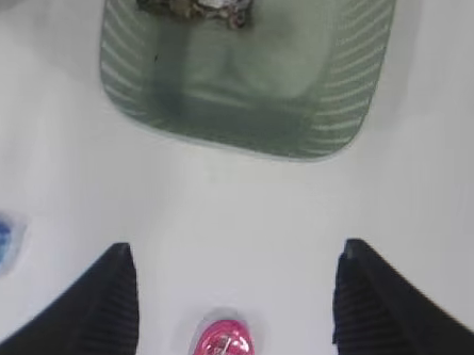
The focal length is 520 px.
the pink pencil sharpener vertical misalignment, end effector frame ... Down 0.187 m.
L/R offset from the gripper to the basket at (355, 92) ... Right 0.075 m.
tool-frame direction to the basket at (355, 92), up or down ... Down.
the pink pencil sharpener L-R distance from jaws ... Left 0.004 m.
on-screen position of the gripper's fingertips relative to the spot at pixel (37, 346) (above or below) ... Above.
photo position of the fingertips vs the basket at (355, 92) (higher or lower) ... Lower.
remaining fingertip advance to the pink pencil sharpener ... 0.151 m.
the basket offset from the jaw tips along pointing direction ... 0.191 m.
